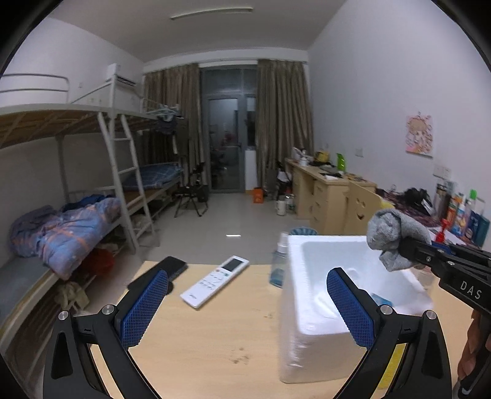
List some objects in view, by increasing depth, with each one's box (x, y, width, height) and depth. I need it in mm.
- white foam box: [279, 236, 154, 147]; 132 mm
- wooden desk: [92, 265, 379, 134]; 254 mm
- white remote control: [180, 256, 69, 53]; 359 mm
- wooden chair: [344, 182, 40, 53]; 888 mm
- wooden desk: [286, 159, 91, 76]; 1649 mm
- blue patterned quilt: [122, 164, 60, 27]; 2807 mm
- black folding chair: [174, 163, 35, 55]; 2831 mm
- brown curtain: [143, 64, 60, 105]; 2843 mm
- brown curtain: [256, 60, 57, 127]; 3162 mm

